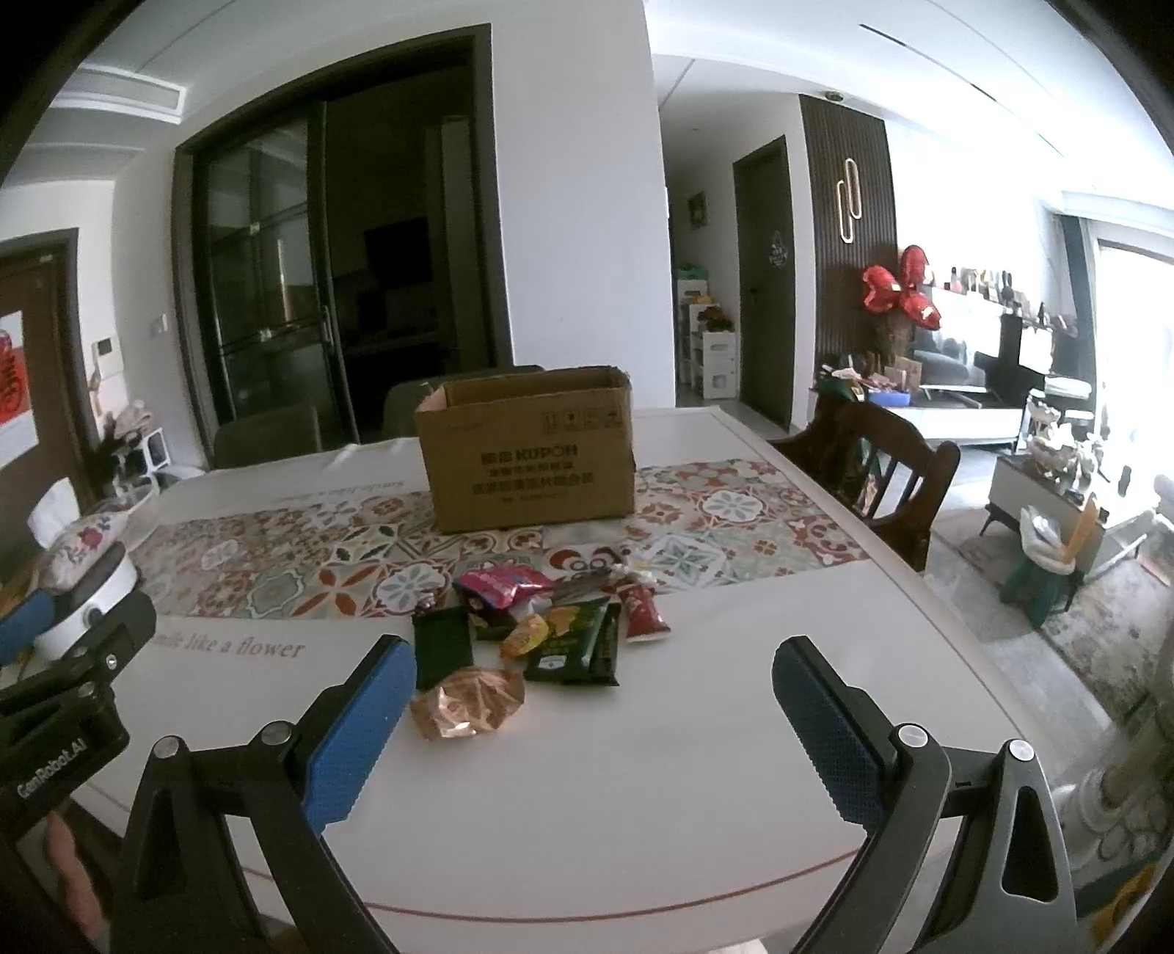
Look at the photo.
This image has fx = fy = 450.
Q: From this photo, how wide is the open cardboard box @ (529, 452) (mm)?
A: 229 millimetres
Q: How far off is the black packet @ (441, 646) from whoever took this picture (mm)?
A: 339 millimetres
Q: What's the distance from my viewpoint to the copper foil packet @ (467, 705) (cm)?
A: 26.2 centimetres
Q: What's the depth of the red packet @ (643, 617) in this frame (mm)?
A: 344 millimetres
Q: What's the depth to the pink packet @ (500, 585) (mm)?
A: 378 millimetres
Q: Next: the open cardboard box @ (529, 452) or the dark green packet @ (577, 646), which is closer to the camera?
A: the dark green packet
